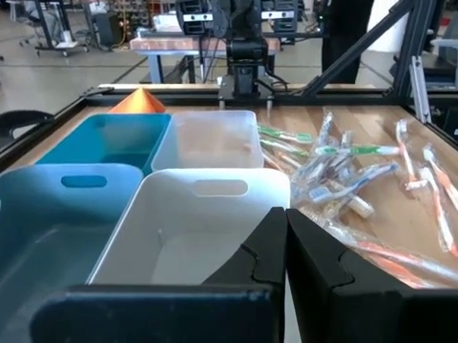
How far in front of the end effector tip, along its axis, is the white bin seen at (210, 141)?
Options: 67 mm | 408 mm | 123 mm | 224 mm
408 mm

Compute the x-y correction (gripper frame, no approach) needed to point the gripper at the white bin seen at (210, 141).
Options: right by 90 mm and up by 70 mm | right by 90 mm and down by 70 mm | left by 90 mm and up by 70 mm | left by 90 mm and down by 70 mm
left by 90 mm and down by 70 mm

